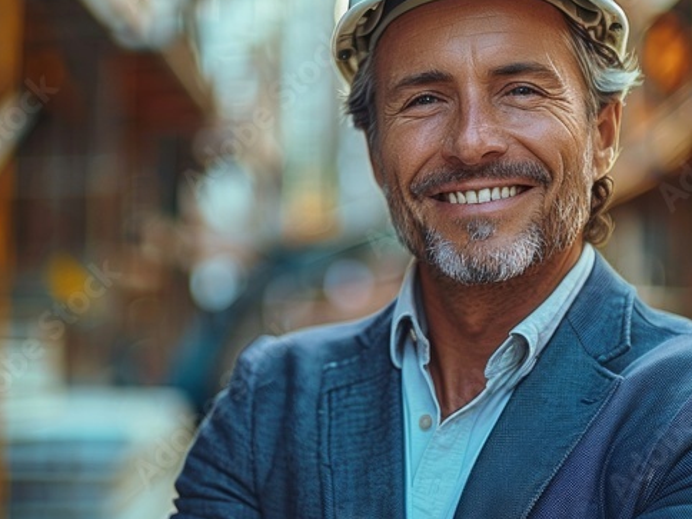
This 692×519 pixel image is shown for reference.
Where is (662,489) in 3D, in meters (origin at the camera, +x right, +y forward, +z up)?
(0.44, 1.40, -0.32)

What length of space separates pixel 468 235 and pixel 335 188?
49228mm

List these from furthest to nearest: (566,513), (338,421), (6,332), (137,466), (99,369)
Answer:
1. (99,369)
2. (137,466)
3. (6,332)
4. (338,421)
5. (566,513)

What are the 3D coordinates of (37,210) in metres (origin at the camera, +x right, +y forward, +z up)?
(-2.68, 8.85, 0.42)

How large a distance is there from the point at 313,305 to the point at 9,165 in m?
20.9

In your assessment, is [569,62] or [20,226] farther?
[20,226]

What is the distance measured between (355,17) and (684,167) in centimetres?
1740

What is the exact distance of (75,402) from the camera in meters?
6.91

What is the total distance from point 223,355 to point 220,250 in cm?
1583

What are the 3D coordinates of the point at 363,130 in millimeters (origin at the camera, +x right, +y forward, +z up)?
(37, 2092, 264)

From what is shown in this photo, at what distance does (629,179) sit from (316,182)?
1186 inches

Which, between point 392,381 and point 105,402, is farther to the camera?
point 105,402

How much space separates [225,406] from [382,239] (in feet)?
24.1

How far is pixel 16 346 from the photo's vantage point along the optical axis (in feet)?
20.9

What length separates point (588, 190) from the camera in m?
1.81

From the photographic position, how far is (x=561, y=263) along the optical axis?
5.84 ft

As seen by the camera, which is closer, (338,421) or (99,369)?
(338,421)

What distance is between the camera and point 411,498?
65.3 inches

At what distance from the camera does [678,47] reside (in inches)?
821

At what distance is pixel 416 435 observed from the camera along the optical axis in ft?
5.74

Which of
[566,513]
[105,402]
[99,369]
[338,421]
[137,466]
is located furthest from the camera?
[99,369]

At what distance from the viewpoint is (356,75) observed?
2.05m

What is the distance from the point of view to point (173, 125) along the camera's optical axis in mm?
10690
